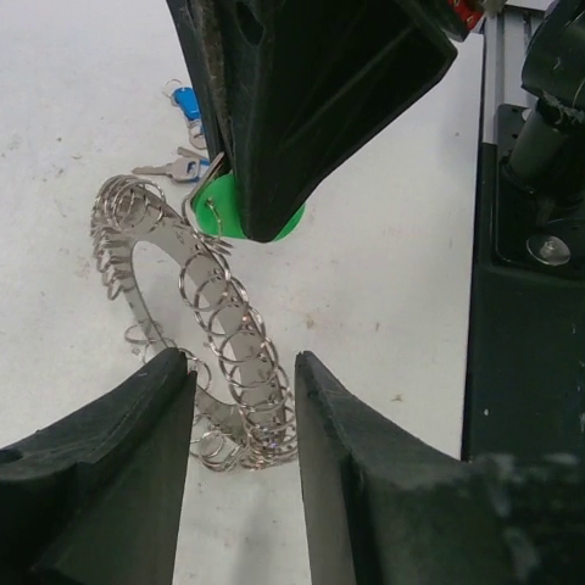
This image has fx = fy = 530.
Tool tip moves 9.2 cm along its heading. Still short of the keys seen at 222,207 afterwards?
Nope.
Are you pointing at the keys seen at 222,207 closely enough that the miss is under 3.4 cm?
Yep.
